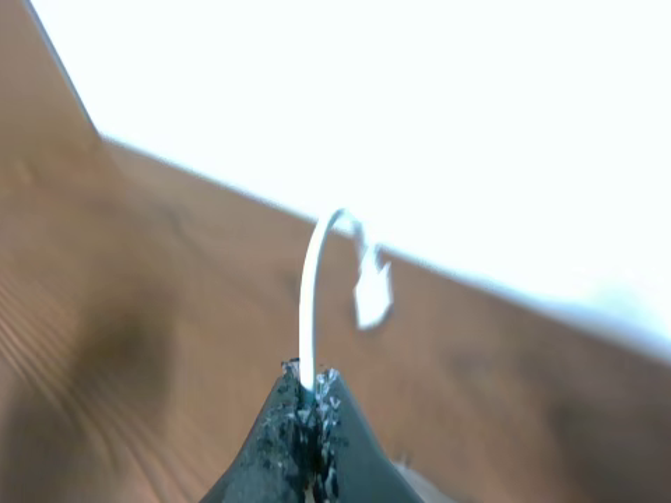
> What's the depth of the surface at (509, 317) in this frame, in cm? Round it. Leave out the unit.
47
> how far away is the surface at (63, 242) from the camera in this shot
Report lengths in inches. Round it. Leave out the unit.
23
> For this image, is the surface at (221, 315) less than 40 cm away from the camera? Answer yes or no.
No
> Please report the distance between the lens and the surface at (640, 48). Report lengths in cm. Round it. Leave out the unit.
29
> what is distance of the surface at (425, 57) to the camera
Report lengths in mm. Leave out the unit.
362
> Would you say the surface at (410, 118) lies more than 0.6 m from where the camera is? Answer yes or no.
No
